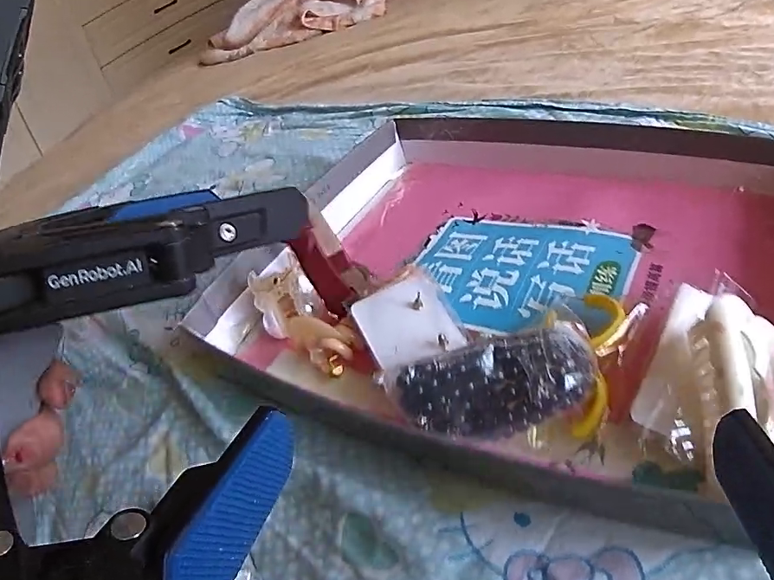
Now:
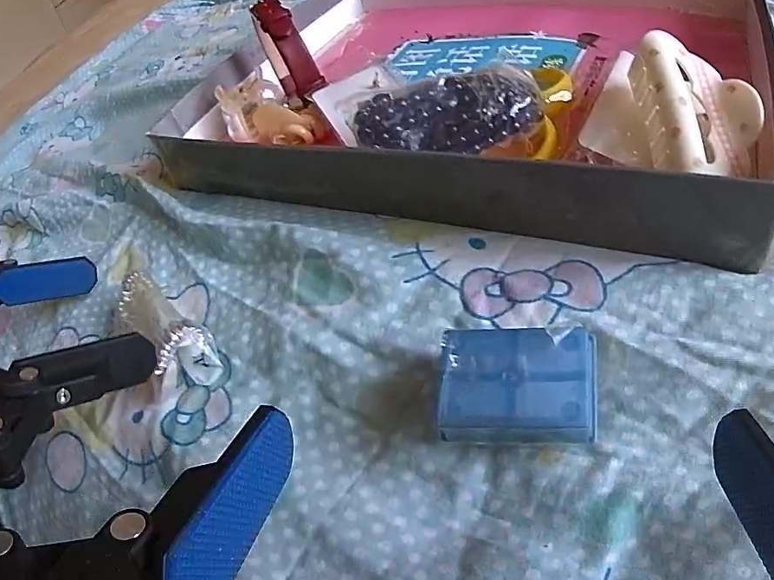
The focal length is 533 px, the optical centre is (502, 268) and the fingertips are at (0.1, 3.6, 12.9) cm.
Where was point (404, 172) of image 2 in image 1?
[450, 451]
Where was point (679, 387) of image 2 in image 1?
out of view
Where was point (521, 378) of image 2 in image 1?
out of view
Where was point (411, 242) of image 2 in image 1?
[456, 513]
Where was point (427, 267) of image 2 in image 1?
[471, 546]
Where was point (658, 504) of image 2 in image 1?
out of view
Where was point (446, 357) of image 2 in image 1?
out of view
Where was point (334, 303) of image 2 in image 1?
[380, 568]
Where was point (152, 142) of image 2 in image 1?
[184, 326]
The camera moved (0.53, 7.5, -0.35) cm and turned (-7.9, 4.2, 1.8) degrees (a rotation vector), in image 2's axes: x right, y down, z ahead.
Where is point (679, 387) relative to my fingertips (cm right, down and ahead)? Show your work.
Same point in image 1: out of view, so can't triangulate
Depth ≈ 15.0 cm
Right of the camera ≈ 5.3 cm
Down from the camera ≈ 3.5 cm
Offset = (right, down, depth) - fingertips = (5.3, 3.5, 15.0) - (0.1, 3.6, 12.9) = (5.2, -0.1, 2.1) cm
Is that point where the fingertips would close? no
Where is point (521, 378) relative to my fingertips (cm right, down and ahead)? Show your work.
Same point in image 1: out of view, so can't triangulate
Depth ≈ 13.9 cm
Right of the camera = (x - centre x) * depth / focal length = (521 - 502) * 13.9 / 533 = 0.5 cm
Down from the camera = (y - centre y) * depth / focal length = (378 - 268) * 13.9 / 533 = 2.9 cm
Offset = (right, down, depth) - fingertips = (0.5, 2.9, 13.9) - (0.1, 3.6, 12.9) = (0.4, -0.7, 1.0) cm
Is that point where the fingertips would close? maybe
